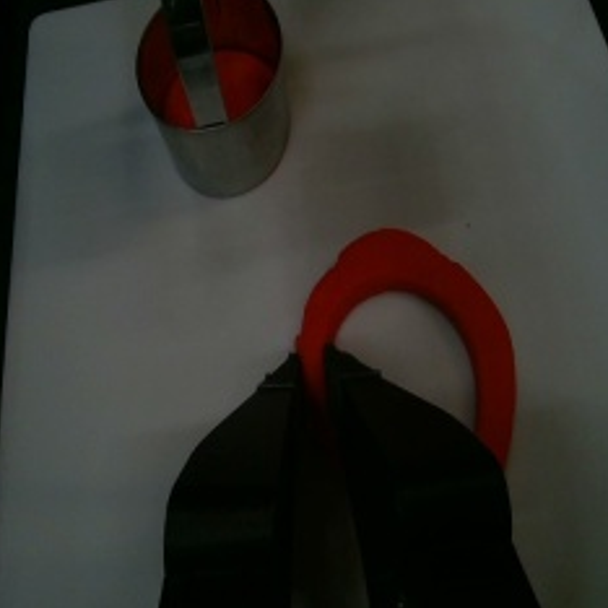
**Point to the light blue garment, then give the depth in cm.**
I don't see any light blue garment in this image.

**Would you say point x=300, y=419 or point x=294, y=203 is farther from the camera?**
Point x=294, y=203 is more distant.

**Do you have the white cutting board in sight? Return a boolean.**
True

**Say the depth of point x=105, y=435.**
About 15.2 cm.

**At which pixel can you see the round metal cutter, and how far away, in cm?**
x=219, y=89, 13.0 cm

